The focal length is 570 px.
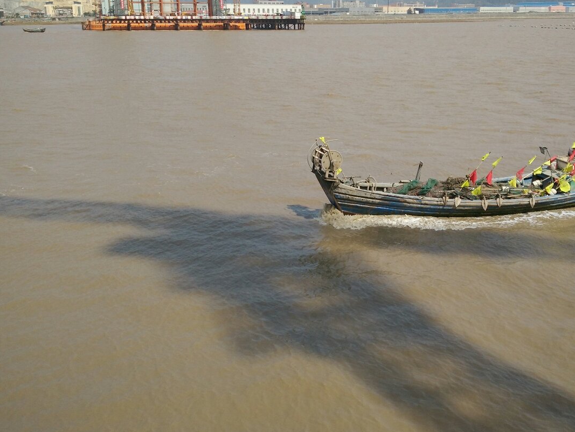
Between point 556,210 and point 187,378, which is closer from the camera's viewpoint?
point 187,378

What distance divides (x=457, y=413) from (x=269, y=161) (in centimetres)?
1283

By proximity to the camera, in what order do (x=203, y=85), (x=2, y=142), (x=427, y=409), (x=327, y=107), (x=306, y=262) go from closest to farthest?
(x=427, y=409) → (x=306, y=262) → (x=2, y=142) → (x=327, y=107) → (x=203, y=85)

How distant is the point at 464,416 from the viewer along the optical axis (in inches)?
298

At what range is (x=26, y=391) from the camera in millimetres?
8463

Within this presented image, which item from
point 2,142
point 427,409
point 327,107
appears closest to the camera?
point 427,409

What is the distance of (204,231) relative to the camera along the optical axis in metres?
13.9

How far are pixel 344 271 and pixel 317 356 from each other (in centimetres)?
311

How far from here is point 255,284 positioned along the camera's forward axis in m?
11.2

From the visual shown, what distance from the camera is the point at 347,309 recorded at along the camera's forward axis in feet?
33.8

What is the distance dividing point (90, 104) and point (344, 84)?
1489 centimetres

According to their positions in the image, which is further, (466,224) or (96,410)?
(466,224)

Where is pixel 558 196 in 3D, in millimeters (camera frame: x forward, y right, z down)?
(13599, 6615, -484)

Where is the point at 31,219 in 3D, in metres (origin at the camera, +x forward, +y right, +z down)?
(14.81, -6.45, 0.07)

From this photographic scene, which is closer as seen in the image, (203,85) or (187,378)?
(187,378)

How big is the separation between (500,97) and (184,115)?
16.2m

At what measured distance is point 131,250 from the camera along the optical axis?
12950 millimetres

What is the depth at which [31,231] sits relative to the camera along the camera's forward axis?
14.1 meters

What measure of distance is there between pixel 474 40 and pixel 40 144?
64166mm

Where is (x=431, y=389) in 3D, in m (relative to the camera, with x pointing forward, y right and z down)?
(8.09, 2.04, 2.45)

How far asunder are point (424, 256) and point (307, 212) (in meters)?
3.78

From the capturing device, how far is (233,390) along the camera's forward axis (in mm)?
8327

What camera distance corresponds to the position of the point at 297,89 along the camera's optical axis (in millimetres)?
33732
